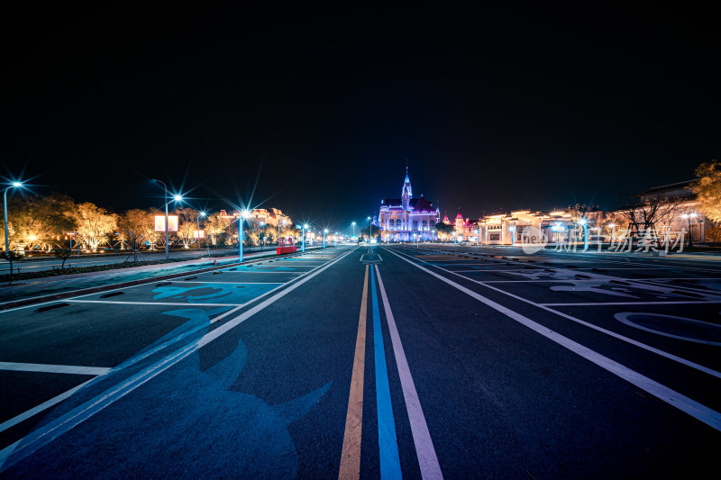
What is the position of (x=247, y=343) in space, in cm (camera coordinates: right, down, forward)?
(-209, 192, 458)

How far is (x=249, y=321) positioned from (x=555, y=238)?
279 feet

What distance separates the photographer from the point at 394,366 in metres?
3.70

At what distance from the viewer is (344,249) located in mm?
50156

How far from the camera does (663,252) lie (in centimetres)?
3194

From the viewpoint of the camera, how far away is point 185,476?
1972 mm

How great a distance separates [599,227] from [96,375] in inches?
3450

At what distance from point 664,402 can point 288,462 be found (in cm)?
411

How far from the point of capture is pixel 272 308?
22.7ft

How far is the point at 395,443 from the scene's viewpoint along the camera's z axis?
2.26 metres

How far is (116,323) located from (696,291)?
17.8m

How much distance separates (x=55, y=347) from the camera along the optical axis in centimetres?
442

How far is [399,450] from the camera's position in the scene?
7.18 ft

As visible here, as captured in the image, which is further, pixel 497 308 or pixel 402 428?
pixel 497 308

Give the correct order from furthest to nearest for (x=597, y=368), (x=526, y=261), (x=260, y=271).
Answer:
(x=526, y=261), (x=260, y=271), (x=597, y=368)

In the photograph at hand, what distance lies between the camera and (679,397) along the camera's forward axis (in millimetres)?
2871

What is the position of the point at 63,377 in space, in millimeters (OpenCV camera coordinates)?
(-4119, 1913, 3430)

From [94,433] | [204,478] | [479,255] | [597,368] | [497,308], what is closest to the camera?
[204,478]

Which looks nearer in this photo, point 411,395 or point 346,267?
point 411,395

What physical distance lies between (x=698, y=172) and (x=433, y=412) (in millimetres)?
49337

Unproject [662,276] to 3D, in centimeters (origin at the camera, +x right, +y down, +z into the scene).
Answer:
(1570, 187, 1284)

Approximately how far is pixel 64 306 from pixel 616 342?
44.2ft

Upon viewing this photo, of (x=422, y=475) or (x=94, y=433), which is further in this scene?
(x=94, y=433)
